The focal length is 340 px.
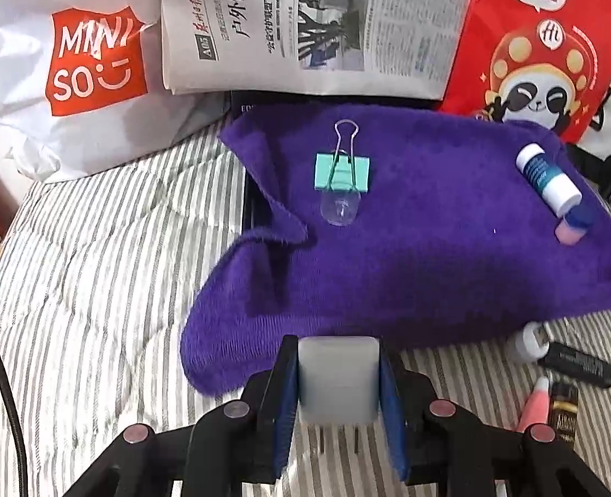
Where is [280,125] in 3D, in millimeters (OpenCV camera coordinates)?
(-23, -105, 274)

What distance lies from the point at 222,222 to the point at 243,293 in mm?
95

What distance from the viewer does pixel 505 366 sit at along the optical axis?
6.96 inches

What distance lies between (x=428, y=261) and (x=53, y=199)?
13.17 inches

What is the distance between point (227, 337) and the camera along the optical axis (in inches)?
5.91

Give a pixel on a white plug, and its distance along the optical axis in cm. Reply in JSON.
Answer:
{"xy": [337, 381], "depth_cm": 9.8}

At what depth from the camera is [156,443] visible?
2.71 inches

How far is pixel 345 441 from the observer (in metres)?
0.152

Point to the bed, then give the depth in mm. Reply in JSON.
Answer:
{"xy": [85, 296], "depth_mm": 197}

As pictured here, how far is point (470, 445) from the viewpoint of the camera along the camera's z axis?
0.059 meters

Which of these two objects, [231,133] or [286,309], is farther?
[231,133]

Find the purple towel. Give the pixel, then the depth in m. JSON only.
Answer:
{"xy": [425, 252], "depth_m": 0.224}

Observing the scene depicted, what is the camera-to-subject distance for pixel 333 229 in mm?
233

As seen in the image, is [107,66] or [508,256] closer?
[107,66]

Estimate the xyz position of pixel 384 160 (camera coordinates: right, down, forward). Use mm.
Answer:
(69, -78, 285)

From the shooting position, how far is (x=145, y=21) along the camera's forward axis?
163 mm

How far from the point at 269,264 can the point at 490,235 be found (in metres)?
0.175

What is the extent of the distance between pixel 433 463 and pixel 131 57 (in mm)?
264

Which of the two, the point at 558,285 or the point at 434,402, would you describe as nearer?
the point at 434,402

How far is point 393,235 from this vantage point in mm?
232
